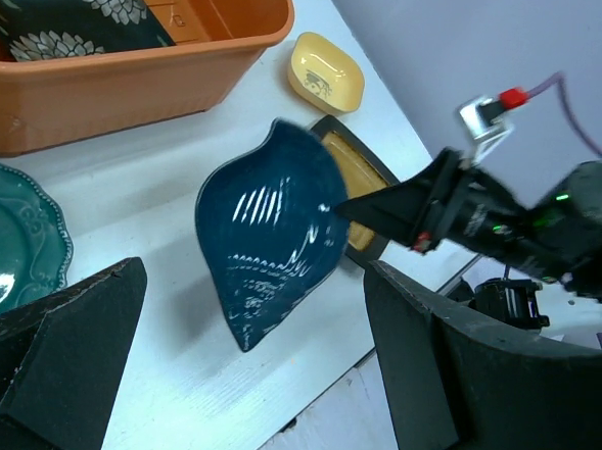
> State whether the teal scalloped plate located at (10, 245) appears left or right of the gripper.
left
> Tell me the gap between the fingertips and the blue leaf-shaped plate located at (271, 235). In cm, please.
21.8
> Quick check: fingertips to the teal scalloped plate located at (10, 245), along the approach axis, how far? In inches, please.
5.5
